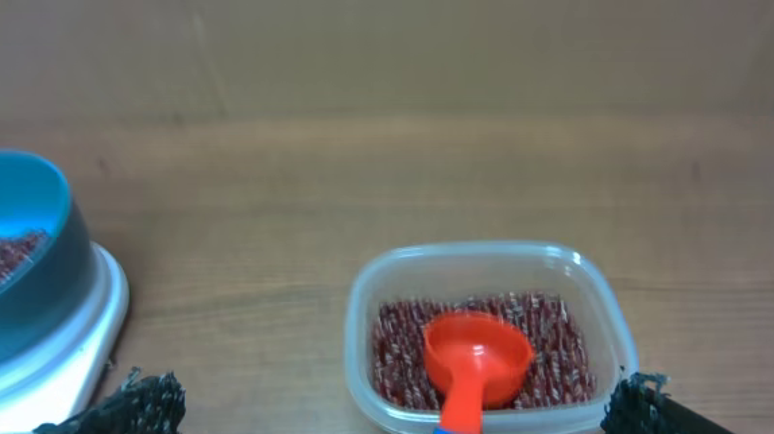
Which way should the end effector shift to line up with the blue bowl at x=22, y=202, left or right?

Left.

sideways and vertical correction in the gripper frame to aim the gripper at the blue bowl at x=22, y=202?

Left by 11.5 inches and down by 1.6 inches.

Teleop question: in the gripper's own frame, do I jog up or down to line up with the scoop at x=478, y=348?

Down.

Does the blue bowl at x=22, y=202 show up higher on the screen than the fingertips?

Yes.

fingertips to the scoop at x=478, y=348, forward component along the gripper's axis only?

6.5 inches.

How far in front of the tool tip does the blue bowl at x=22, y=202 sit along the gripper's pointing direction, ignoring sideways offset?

9.5 inches.

